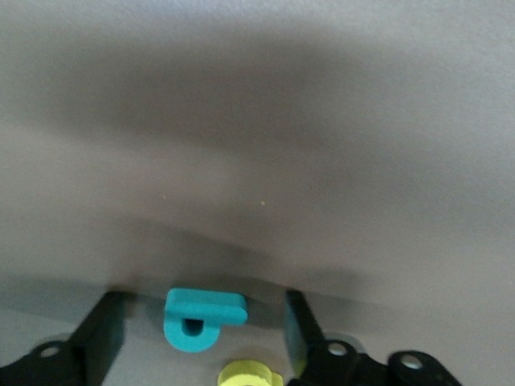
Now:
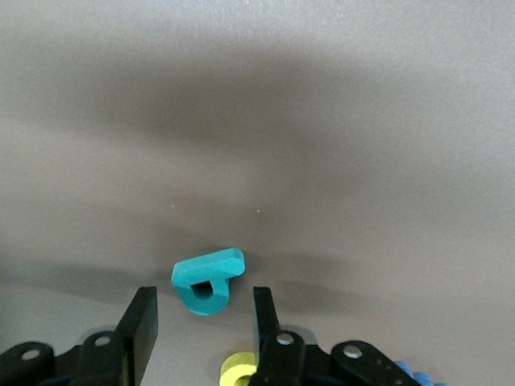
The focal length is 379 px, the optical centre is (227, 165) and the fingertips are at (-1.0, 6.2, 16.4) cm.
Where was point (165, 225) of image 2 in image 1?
[156, 231]
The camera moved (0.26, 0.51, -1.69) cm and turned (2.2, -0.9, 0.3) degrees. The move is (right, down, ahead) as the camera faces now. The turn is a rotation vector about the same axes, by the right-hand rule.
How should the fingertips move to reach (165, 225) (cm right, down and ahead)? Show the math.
In image 1: (156, 231)
Lens distortion: small
Without the rotation = (156, 231) rotated by (-2.2, 0.9, -0.3) degrees = (162, 246)
Parallax in y = 246 − 225 = 21 px
Pixels from centre = 246 − 165 = 81 px
Depth = (focal length × move down − pixels from centre × move ahead) ÷ parallax = (379 × 0.51 − 81 × (-1.69)) ÷ 21 = (193.29 − (-136.89)) ÷ 21 = 330.18 ÷ 21 = 15.7 cm
Right of the camera = (x − centre x) × depth ÷ focal length = (165 − 227) × 15.7 ÷ 379 = -2.6 cm
Down from the camera = (y − centre y) × depth ÷ focal length = (225 − 165) × 15.7 ÷ 379 = 2.5 cm
Offset = (right, down, depth) − fingertips = (-2.6, 2.5, 15.7) − (-1.0, 6.2, 16.4) = (-1.6, -3.7, -0.7) cm
If I closed now, would that point be between the fingertips? no
